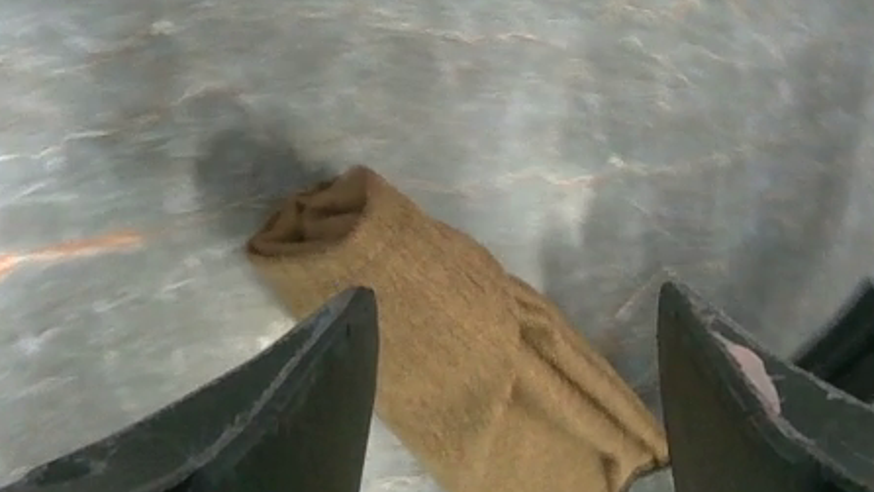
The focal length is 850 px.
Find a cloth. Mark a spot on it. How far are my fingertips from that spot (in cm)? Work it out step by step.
Where the fingertips would meet: at (514, 301), depth ≈ 14.9 cm
Cloth: at (508, 406), depth ≈ 29.4 cm
Forward = object depth - fingertip depth = 29.4 - 14.9 = 14.5 cm
Right of the fingertips ≈ -0.4 cm
Down from the fingertips ≈ 5.5 cm
Straight-line distance = sqrt(forward^2 + right^2 + down^2) = sqrt(14.5^2 + (-0.4)^2 + 5.5^2) = 15.5 cm
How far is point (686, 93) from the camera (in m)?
0.356
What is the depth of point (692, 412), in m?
0.116
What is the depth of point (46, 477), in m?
0.072
